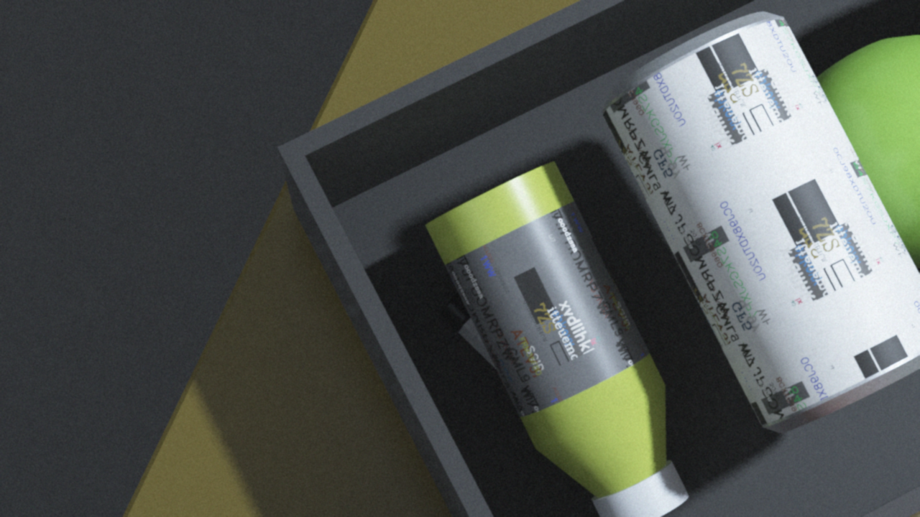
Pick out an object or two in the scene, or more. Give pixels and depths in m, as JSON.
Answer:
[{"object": "can", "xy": [770, 219], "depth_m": 0.590}]

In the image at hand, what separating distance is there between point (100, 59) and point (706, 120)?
93.8cm

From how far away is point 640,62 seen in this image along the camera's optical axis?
2.367 ft

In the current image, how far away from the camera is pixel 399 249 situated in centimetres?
70.2

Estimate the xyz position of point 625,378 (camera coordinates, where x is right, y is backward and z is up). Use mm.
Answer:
(54, -634, -39)

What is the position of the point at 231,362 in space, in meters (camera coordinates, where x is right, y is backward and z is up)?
(-0.082, -0.694, -0.037)

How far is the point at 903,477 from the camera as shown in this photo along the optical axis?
26.93 inches

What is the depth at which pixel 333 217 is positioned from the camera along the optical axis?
630mm

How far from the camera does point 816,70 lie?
72.2 centimetres

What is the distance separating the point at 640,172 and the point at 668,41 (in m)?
0.119

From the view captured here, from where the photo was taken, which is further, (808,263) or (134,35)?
(134,35)

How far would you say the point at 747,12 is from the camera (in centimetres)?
72.7

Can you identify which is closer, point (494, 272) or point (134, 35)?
point (494, 272)

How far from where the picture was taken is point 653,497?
0.640m

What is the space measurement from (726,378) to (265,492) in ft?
0.553

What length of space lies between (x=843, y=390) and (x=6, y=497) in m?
0.913

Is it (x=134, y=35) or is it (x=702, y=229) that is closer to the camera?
(x=702, y=229)

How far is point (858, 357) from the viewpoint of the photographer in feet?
1.920
